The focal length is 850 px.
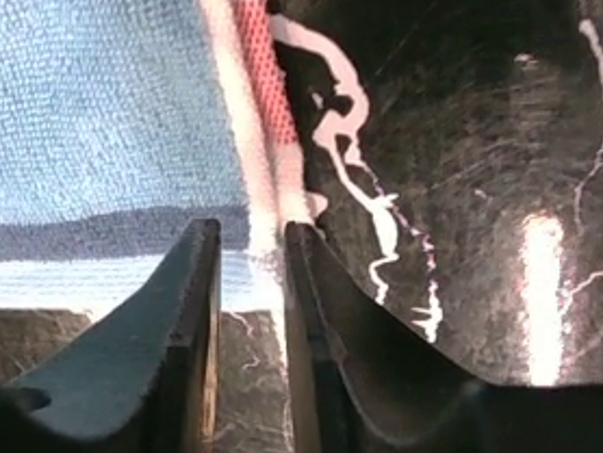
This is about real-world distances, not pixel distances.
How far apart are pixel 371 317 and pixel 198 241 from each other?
0.045 meters

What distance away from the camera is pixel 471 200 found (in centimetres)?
16.1

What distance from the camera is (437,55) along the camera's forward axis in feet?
0.466

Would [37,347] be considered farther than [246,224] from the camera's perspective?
Yes

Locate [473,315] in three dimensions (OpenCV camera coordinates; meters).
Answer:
(0.035, 0.018, 0.180)

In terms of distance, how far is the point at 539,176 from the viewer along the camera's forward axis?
154 millimetres

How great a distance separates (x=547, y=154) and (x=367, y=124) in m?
0.032

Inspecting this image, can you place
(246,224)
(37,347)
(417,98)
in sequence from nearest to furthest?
(417,98)
(246,224)
(37,347)

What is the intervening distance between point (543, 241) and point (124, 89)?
83 millimetres

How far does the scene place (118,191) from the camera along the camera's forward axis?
0.554 feet

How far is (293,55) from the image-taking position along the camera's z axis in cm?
14.7

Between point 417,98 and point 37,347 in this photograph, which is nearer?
point 417,98

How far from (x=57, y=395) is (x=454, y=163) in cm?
9.7

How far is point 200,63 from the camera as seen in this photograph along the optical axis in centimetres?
14.7

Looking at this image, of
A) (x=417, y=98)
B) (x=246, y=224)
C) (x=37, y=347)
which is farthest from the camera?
(x=37, y=347)

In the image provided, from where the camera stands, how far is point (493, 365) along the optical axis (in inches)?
7.42

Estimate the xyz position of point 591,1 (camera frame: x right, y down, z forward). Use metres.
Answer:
(0.045, -0.035, 0.131)

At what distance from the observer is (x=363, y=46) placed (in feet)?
0.471

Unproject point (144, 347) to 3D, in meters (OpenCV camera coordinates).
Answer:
(-0.017, 0.013, 0.091)

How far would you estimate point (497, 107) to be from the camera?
0.146 m

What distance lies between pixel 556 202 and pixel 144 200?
0.079 meters

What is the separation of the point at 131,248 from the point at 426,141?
2.61 inches
